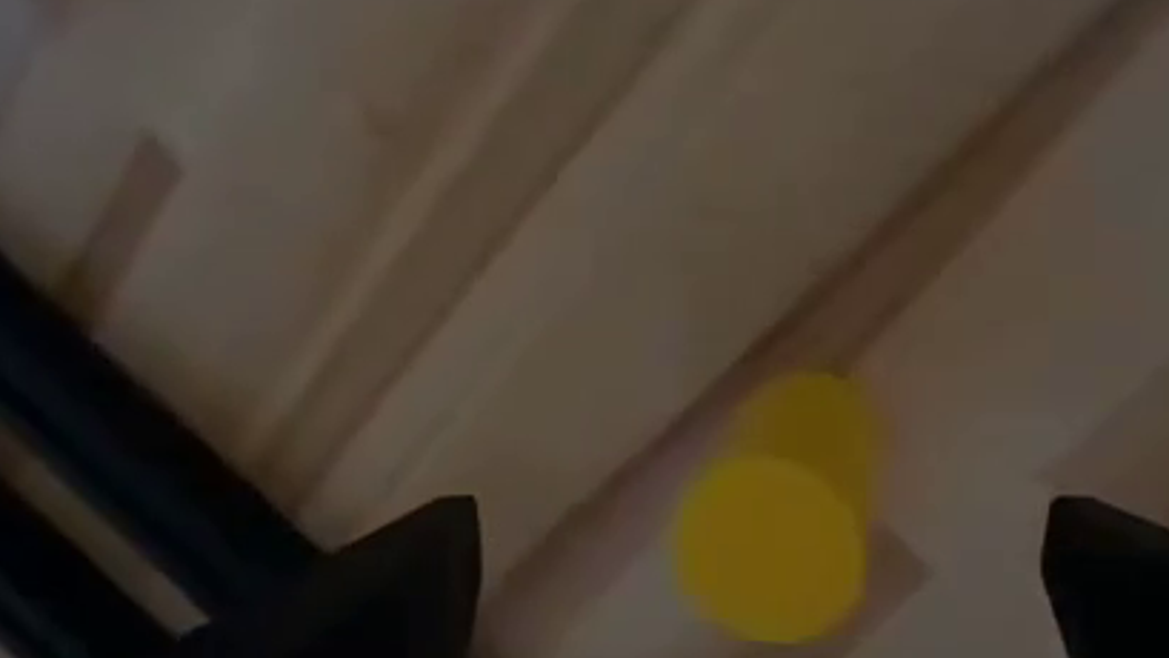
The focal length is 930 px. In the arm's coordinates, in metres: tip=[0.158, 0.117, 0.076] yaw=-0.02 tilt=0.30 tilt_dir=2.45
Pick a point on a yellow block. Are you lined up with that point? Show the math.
Yellow block: at (770, 536)
Going straight down, the gripper lands at: (798, 500)
Offset right in the picture ≈ -0.004 m
Offset up in the picture ≈ -0.006 m
Picture right, in the arm's axes = (cos(yaw), sin(yaw)) = (cos(-0.02), sin(-0.02)) = (1.000, -0.020)
Picture up, in the arm's axes = (-sin(yaw), cos(yaw)) = (0.020, 1.000)
Move = offset right × picture right + offset up × picture up = -0.004 × (1.000, -0.020) + (-0.006) × (0.020, 1.000) = (-0.004, -0.006) m
Target = tip + move = (0.158, 0.117) + (-0.004, -0.006) = (0.154, 0.111) m
Length of the move = √((-0.004)² + (-0.006)²) = 0.007 m
Lined up (within 0.02 m)? 0.007 < 0.02, so yes
